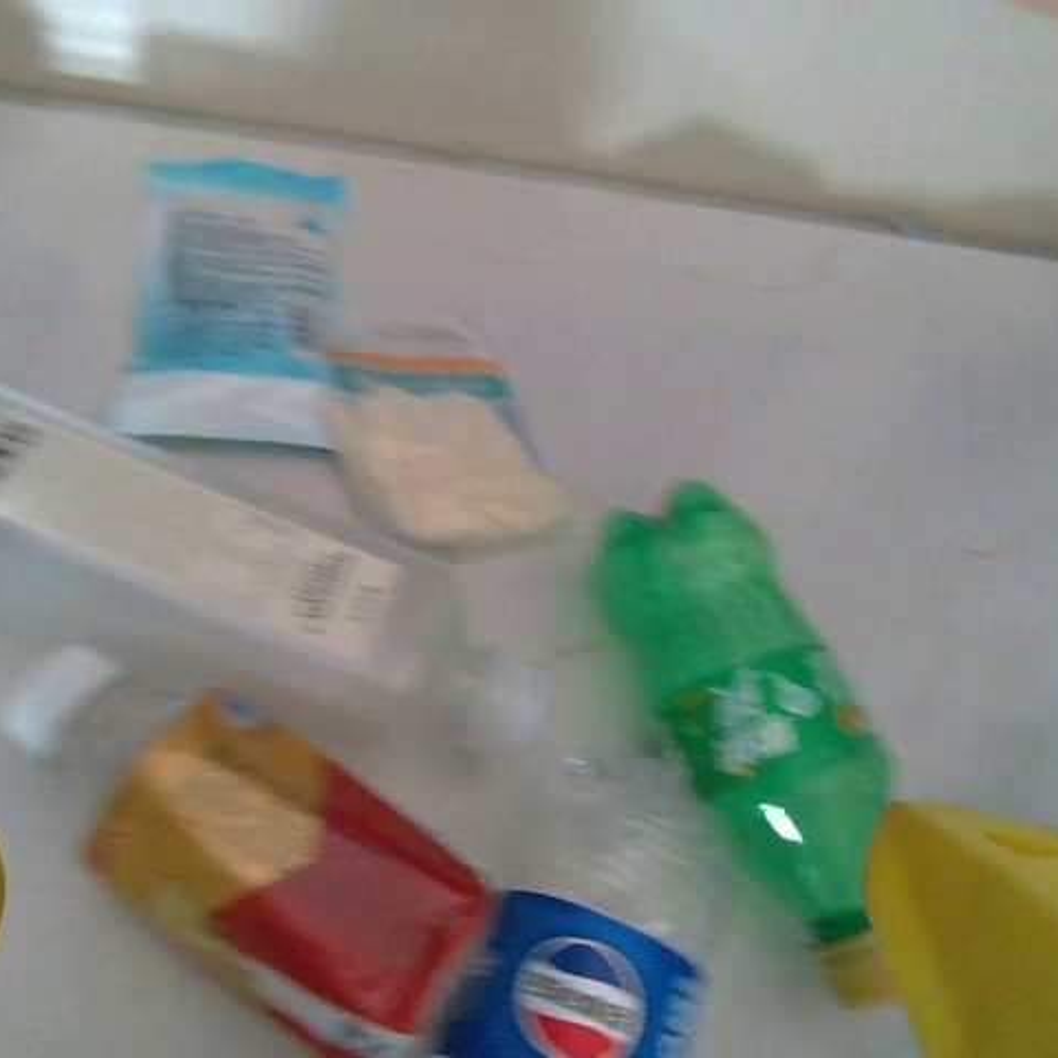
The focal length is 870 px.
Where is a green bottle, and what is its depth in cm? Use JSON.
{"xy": [746, 684], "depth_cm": 25.2}
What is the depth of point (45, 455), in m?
0.24
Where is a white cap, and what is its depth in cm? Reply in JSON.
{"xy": [45, 704], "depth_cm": 22.3}
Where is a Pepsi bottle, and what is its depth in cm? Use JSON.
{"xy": [587, 970], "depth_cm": 19.9}
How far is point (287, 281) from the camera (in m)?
0.37
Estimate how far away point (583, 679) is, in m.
0.31
